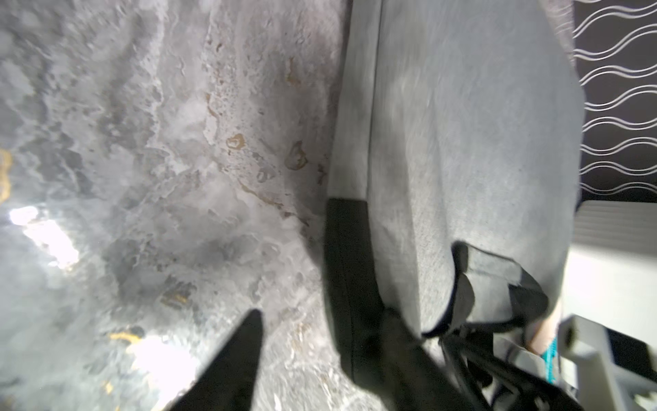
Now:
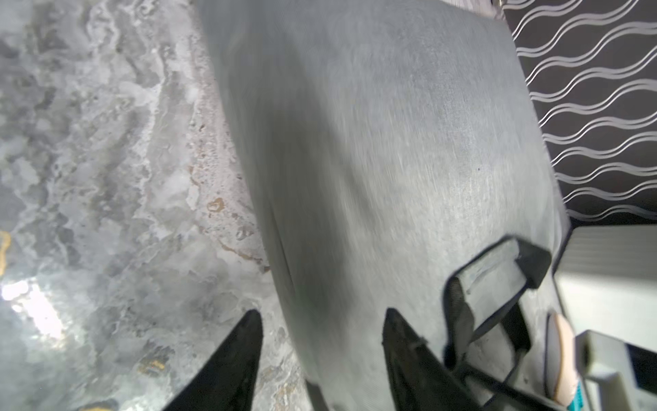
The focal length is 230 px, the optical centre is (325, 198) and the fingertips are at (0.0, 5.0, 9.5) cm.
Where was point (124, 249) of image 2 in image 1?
[139, 181]
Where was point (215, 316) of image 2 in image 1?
[236, 257]
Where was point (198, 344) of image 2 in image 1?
[220, 282]
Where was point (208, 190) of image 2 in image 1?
[227, 123]
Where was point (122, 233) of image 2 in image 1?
[135, 163]
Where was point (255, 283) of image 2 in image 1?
[275, 228]
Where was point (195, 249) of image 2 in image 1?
[214, 188]
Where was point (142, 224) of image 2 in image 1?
[156, 155]
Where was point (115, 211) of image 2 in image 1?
[125, 137]
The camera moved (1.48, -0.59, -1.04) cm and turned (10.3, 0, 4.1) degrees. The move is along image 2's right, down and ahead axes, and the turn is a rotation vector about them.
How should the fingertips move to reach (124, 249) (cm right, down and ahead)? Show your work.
Same point in image 1: (139, 181)
Lens distortion: small
Corrected for the turn = (139, 181) rotated by (-10.3, 0, -4.1) degrees = (138, 236)
Parallax in x = 138 - 124 = 14 px
Pixels from centre = 138 - 325 = -187 px
Depth = (focal length * move right - pixels from centre * move ahead) / parallax = (230 * 1.48 - (-187) * (-1.04)) / 14 = (340.4 - 194.48) / 14 = 145.92 / 14 = 10.4 cm
Right of the camera = (x - centre x) * depth / focal length = (124 - 325) * 10.4 / 230 = -9.1 cm
Down from the camera = (y - centre y) * depth / focal length = (249 - 198) * 10.4 / 230 = 2.3 cm
Offset = (right, down, depth) - fingertips = (-9.1, 2.3, 10.4) - (0.0, 5.0, 9.5) = (-9.1, -2.7, 0.9) cm
Is that point where the fingertips would close? no
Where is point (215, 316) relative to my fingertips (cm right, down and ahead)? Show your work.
Same point in image 1: (236, 257)
Lens distortion: small
Corrected for the turn = (236, 257) rotated by (-10.3, 0, -4.1) degrees = (236, 311)
Parallax in x = 236 - 215 = 21 px
Pixels from centre = 236 - 325 = -89 px
Depth = (focal length * move right - pixels from centre * move ahead) / parallax = (230 * 1.48 - (-89) * (-1.04)) / 21 = (340.4 - 92.56) / 21 = 247.84 / 21 = 11.8 cm
Right of the camera: about -5.6 cm
Down from the camera: about 5.7 cm
Offset = (right, down, depth) - fingertips = (-5.6, 5.7, 11.8) - (0.0, 5.0, 9.5) = (-5.6, 0.7, 2.3) cm
Is that point where the fingertips would close? no
